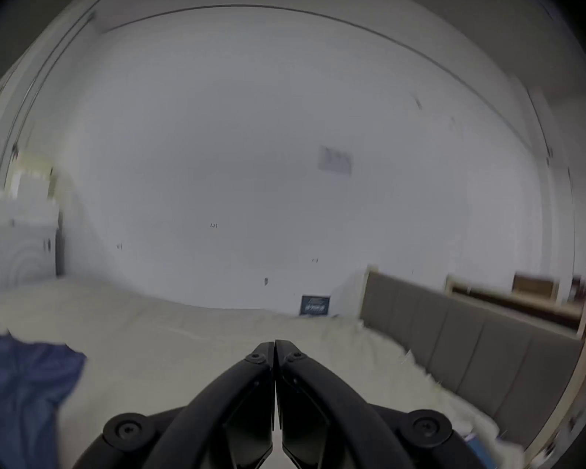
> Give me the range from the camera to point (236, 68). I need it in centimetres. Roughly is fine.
Roughly 117 cm from the viewpoint.
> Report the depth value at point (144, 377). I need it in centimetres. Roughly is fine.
I'd estimate 38 cm.
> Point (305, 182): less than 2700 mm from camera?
Yes.
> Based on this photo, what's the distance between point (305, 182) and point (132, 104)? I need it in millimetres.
roughly 1413 mm
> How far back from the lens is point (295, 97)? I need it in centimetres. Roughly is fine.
Looks like 123 cm.
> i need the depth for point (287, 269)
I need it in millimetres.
Close to 1196 mm.
